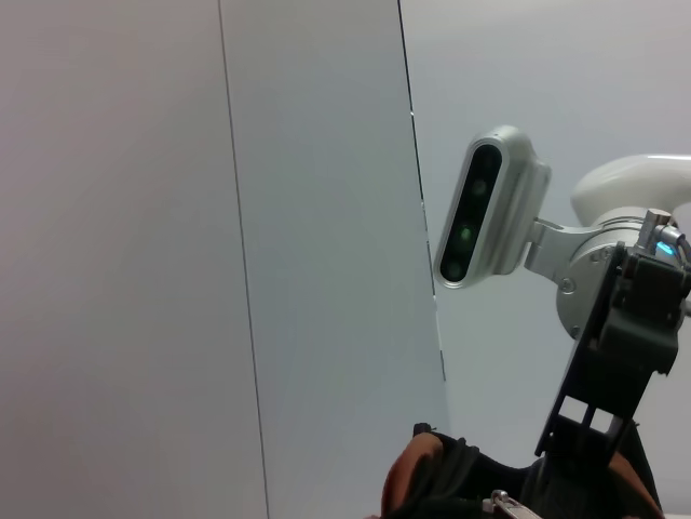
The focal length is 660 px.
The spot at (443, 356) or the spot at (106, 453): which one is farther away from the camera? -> the spot at (443, 356)
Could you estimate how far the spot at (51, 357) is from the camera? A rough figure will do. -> approximately 44 centimeters
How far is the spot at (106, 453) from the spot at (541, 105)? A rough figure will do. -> approximately 68 centimeters
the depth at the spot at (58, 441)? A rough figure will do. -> approximately 44 centimeters
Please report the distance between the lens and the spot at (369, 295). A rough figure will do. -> approximately 80 centimeters
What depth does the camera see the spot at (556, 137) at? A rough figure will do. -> approximately 86 centimeters
